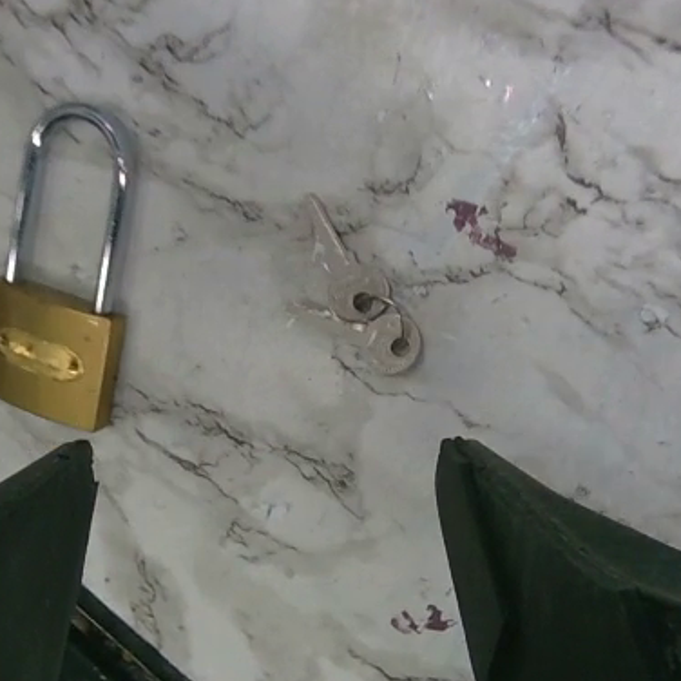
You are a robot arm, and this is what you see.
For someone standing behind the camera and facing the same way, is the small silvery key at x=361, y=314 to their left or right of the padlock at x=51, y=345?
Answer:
right
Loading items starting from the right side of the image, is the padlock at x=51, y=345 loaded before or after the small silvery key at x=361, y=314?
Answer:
after
